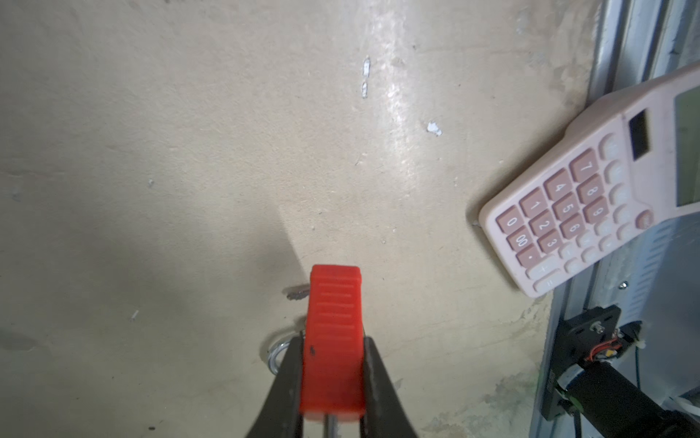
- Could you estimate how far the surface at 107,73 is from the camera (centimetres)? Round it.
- 10 centimetres from the camera.
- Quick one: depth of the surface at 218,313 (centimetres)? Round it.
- It's about 16 centimetres away.
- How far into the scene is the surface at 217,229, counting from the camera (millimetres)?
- The surface at 217,229 sits about 137 millimetres away.
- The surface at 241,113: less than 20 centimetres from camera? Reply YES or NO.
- YES
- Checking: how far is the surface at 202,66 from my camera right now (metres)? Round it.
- Roughly 0.11 metres from the viewpoint.
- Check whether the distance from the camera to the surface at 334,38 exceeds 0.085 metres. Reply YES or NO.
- YES
